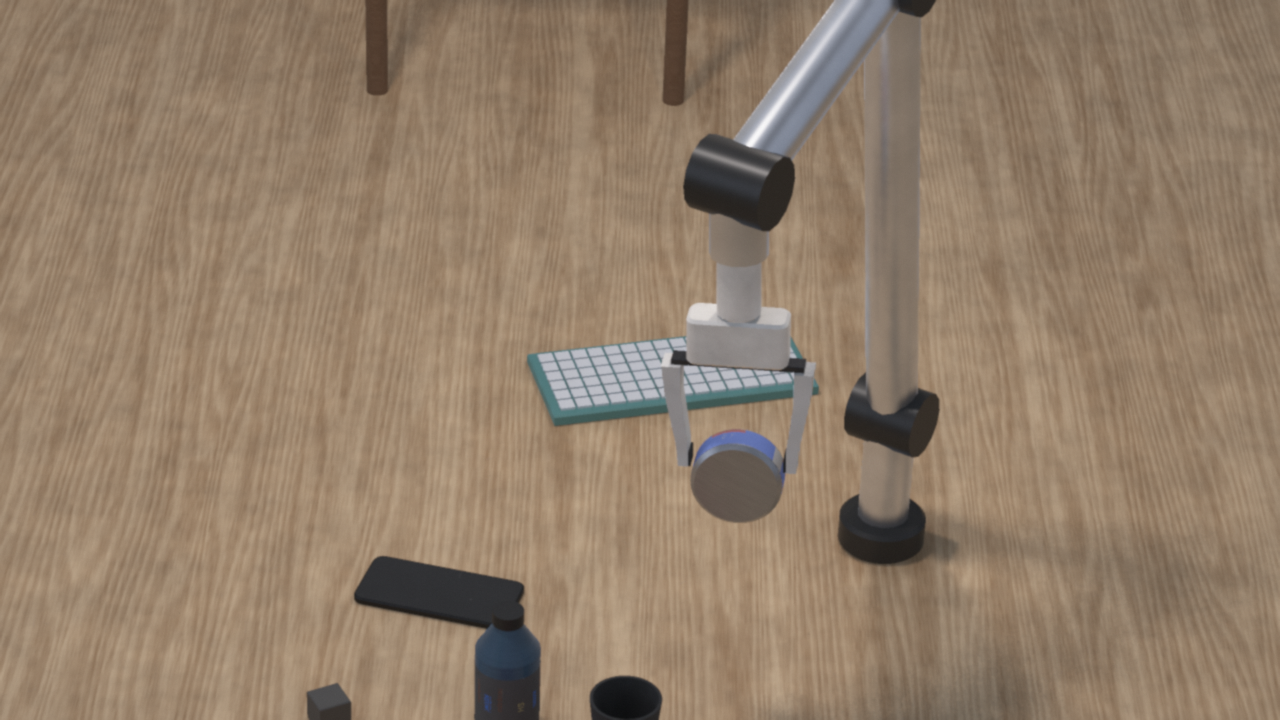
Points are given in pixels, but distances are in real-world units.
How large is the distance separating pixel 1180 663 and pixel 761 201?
0.740m

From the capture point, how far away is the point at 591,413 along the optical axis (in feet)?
11.554

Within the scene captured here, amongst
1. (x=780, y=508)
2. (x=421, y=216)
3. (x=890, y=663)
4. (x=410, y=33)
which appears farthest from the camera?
(x=410, y=33)

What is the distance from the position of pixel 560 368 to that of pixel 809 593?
1.521ft

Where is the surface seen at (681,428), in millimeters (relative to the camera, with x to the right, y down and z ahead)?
(38, 62, 2947)

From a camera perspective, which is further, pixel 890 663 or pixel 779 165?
pixel 890 663

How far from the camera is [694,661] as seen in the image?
3.181 meters

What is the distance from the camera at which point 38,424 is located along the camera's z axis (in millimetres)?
3490

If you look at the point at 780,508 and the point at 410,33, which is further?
the point at 410,33

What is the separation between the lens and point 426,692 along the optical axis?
10.258 ft

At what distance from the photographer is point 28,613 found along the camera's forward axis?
126.40 inches

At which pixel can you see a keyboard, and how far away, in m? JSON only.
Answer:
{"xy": [639, 381], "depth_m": 3.569}

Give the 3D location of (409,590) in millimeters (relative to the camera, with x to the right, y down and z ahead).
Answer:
(-231, 231, 3249)

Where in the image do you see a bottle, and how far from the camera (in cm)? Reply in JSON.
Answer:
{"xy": [507, 668], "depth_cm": 300.1}

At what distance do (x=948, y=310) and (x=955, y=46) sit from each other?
671 mm

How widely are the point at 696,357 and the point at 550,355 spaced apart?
2.380 ft

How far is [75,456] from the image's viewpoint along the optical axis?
3442 mm

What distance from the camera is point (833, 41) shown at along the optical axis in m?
2.862

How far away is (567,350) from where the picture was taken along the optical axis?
11.888ft
